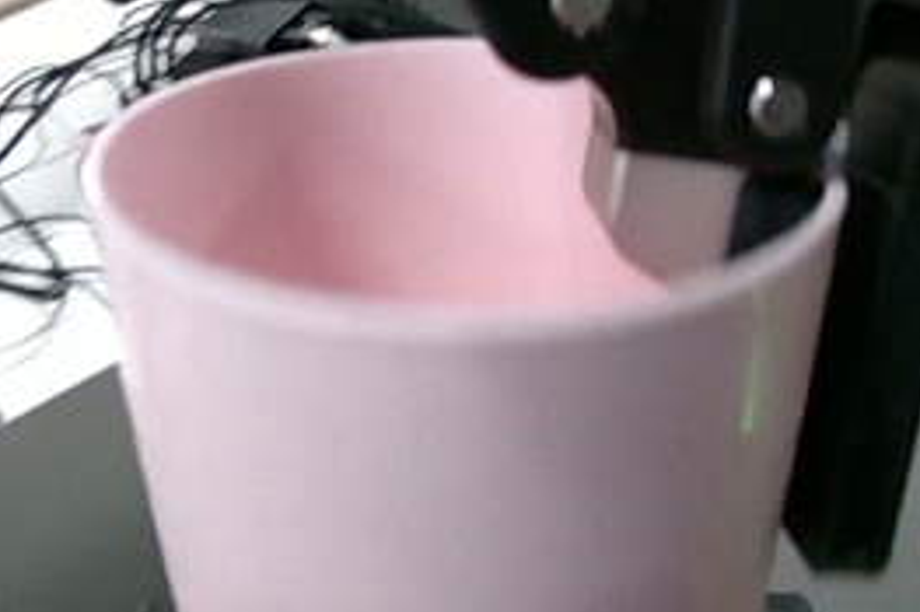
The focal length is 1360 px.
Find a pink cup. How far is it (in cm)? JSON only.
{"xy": [466, 463], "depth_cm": 9.6}
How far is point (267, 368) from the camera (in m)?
0.095
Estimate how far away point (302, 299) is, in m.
0.094
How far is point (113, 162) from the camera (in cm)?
12.2
